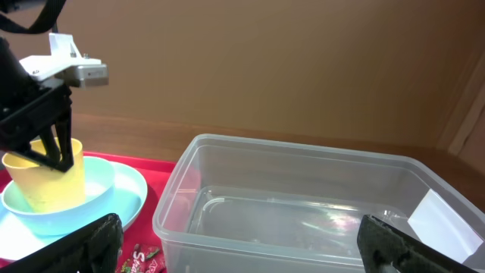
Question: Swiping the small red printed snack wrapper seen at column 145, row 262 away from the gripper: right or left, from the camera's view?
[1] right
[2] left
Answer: 2

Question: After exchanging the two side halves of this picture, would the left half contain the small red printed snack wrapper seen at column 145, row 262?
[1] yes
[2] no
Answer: 2

